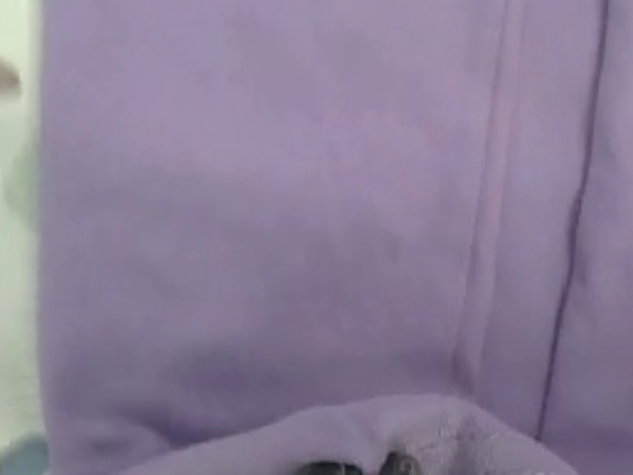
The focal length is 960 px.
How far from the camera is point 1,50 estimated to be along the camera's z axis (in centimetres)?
20.9

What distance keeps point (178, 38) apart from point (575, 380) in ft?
0.422

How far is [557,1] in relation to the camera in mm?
230

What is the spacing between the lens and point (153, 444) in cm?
22.2

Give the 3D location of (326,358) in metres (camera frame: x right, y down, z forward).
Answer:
(0.003, 0.029, 0.229)

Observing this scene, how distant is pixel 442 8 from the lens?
0.736 ft

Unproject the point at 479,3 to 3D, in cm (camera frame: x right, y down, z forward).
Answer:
(3.8, -5.4, 22.6)

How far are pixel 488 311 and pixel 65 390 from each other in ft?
0.333

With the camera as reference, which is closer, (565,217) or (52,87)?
(52,87)

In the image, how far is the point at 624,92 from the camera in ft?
0.771

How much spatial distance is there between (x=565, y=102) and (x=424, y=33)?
1.56 inches

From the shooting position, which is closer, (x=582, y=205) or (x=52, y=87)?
(x=52, y=87)

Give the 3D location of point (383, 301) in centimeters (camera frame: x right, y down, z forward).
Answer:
(1.6, 1.5, 23.0)

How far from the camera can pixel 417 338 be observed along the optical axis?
0.233m

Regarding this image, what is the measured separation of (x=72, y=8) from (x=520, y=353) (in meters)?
0.131

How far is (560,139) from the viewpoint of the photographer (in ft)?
0.772

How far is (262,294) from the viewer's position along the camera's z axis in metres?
0.224

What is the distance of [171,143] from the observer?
0.216m

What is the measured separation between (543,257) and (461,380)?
0.037m

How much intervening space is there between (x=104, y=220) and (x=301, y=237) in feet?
0.142
